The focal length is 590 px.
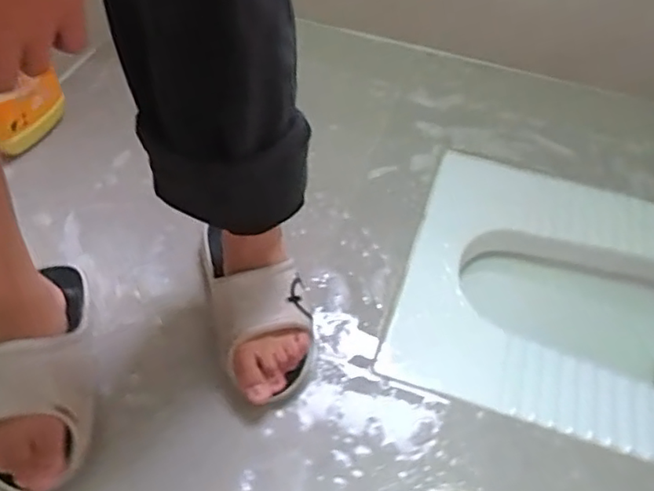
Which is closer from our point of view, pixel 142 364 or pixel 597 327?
pixel 142 364

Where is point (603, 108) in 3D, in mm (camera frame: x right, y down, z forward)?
(528, -260, 1119)

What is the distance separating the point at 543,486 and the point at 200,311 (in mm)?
472

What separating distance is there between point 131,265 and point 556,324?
0.697m

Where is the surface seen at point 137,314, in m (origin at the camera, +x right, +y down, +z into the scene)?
(-0.255, 0.093, 0.789)

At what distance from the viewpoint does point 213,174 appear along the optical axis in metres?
0.529

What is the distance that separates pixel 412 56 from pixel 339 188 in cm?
42.8

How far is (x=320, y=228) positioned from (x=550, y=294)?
418 millimetres

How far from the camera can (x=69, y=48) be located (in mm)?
402

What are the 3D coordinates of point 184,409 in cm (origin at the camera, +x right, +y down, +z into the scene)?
(-16.8, 19.4, 69.3)

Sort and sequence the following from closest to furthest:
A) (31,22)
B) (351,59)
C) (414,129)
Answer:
(31,22)
(414,129)
(351,59)

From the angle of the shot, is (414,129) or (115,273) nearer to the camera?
(115,273)

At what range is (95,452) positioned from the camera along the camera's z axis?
0.653m

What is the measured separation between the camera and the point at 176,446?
26.15 inches

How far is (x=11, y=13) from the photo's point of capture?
343 mm

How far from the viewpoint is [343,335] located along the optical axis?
2.605ft

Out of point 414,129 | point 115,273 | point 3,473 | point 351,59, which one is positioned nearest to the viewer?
point 3,473

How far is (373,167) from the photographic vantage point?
3.322ft

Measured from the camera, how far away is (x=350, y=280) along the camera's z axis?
0.838 metres

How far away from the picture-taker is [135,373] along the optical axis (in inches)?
28.52

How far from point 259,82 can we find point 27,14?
0.626 feet

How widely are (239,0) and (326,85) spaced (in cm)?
74.8
